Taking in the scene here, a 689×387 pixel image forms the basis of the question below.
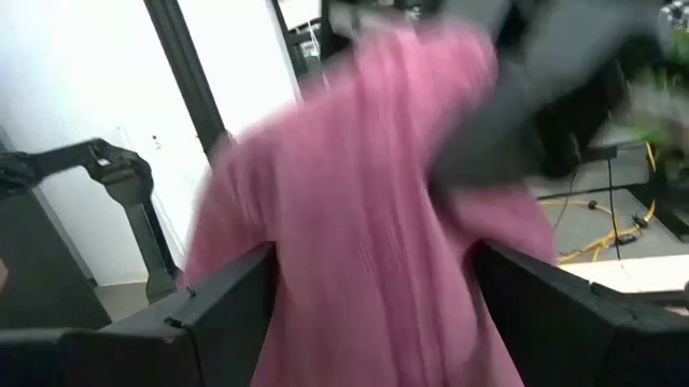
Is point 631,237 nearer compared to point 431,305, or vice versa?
point 431,305

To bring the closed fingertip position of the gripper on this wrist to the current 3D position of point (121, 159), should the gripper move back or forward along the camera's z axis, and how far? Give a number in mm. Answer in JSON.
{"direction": "forward", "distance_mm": 522}

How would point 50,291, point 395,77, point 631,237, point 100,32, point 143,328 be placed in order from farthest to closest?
point 100,32 > point 631,237 > point 50,291 > point 395,77 > point 143,328

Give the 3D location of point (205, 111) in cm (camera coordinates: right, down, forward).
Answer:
(-21.5, -12.2, 51.3)

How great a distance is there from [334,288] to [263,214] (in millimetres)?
29

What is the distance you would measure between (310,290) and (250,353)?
2.1 centimetres

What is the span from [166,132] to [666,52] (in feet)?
9.243

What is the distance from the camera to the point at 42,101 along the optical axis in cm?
224.4

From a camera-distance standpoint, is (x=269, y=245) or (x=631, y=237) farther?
(x=631, y=237)

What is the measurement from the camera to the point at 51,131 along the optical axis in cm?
231.2

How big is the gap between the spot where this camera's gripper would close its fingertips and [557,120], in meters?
0.076

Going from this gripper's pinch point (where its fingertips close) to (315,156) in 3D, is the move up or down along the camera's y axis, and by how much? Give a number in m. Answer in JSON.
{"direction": "up", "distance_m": 0.028}

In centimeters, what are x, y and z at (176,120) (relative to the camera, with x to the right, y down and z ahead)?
(-125.7, -52.3, 249.2)

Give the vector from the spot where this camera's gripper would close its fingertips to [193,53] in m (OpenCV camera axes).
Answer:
(-0.234, -0.218, 0.381)

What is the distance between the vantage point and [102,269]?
2.912m

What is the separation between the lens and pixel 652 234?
1.888 metres

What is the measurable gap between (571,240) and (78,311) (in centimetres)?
271.7

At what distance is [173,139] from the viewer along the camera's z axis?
99.82 inches

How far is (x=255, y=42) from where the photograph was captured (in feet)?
8.823

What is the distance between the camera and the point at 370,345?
0.298ft

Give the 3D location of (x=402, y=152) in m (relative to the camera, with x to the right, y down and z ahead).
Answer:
(0.013, -0.010, 0.087)

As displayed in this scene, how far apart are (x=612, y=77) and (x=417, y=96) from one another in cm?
7.0

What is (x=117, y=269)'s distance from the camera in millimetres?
2933

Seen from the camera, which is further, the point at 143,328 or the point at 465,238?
the point at 465,238

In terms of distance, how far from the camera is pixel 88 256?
111.92 inches

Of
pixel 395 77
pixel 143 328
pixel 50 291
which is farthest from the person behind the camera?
pixel 50 291

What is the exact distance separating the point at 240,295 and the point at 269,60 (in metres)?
2.984
